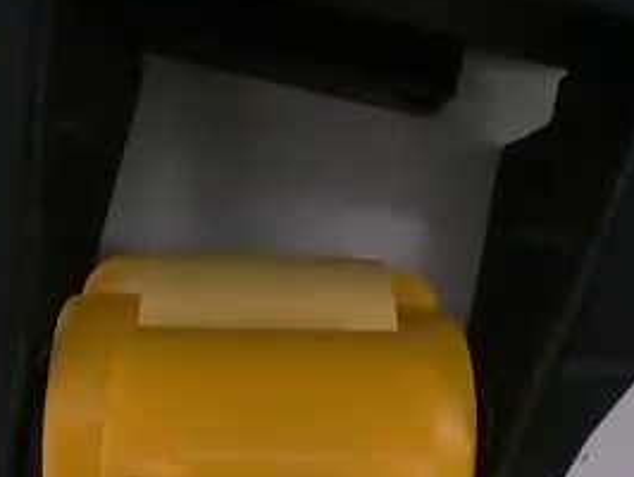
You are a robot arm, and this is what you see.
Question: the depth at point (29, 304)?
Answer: about 111 millimeters

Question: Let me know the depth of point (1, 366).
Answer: about 111 millimeters

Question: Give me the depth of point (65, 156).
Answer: about 116 millimeters

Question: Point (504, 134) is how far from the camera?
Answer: about 166 millimeters

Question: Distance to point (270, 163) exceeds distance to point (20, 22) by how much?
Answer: about 60 millimeters

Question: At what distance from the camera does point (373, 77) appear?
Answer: about 148 millimeters

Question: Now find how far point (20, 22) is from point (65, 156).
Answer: about 21 millimeters

